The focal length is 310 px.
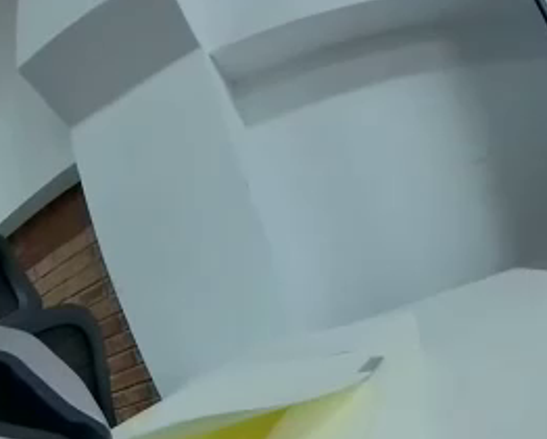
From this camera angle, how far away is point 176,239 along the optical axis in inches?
28.79

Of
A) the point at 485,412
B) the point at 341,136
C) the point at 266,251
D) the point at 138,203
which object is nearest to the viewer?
the point at 485,412

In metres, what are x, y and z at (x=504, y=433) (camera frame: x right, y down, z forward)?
(0.146, 0.132, 0.134)

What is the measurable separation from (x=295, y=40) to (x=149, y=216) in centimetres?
56.4

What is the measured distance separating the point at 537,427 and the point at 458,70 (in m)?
0.946

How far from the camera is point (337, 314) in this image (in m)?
0.797

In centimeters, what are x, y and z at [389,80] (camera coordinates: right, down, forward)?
(29.5, -39.5, 84.1)

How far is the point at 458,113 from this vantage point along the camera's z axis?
79.1cm

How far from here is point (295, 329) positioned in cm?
65.4

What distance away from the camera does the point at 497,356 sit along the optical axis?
24.0 cm

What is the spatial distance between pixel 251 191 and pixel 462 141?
573 millimetres

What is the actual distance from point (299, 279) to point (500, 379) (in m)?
0.641

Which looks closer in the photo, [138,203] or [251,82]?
[138,203]

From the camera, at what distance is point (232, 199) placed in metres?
0.710

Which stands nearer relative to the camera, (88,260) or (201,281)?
(201,281)

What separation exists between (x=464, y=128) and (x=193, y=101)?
2.245 feet

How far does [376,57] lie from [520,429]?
37.04 inches

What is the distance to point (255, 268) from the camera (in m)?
0.684

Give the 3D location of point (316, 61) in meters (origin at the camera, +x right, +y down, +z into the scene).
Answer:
(0.102, -0.442, 0.887)

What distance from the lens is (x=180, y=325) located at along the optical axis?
71.2 centimetres

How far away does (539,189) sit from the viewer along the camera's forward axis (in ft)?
2.344

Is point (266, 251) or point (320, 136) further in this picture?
point (320, 136)

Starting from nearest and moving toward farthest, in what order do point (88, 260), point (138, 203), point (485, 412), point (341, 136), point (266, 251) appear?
1. point (485, 412)
2. point (266, 251)
3. point (138, 203)
4. point (341, 136)
5. point (88, 260)
